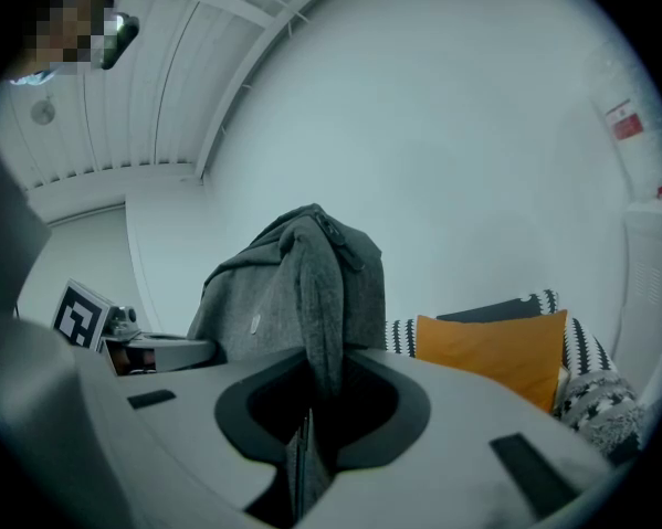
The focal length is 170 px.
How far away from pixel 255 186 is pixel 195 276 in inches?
47.15

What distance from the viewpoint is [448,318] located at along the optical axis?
2.013ft

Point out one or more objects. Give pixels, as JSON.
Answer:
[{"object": "backpack", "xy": [292, 289]}]

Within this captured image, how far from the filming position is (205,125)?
121.8 cm

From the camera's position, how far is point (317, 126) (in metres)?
0.751

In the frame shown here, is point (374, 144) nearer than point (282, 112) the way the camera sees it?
Yes

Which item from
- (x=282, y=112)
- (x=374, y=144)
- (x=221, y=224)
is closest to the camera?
(x=374, y=144)

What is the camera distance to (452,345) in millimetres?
474

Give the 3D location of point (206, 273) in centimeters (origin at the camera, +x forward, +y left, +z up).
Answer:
(158.3, 138.0, -10.5)

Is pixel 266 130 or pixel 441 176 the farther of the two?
pixel 266 130

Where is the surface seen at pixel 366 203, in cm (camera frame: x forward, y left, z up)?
(73.2, -16.3, 27.9)

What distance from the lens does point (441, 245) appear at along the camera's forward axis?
59.4cm

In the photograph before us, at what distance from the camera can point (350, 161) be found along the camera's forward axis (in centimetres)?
71.5

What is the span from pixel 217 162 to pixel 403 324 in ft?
7.537

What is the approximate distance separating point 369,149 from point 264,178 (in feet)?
2.646

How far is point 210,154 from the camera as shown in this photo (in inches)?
59.79

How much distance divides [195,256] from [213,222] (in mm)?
506

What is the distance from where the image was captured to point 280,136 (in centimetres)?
91.3
